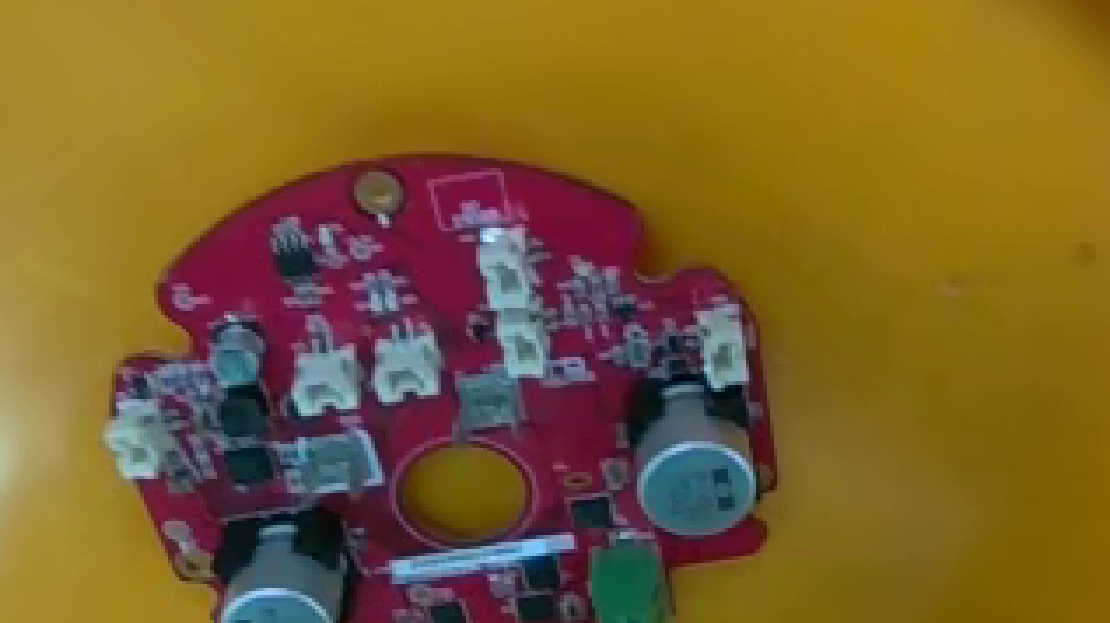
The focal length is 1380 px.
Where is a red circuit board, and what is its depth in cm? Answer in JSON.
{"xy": [320, 267], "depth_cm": 18.1}
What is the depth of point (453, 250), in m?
0.181
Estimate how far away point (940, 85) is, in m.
0.189
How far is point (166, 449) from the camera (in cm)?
19.0
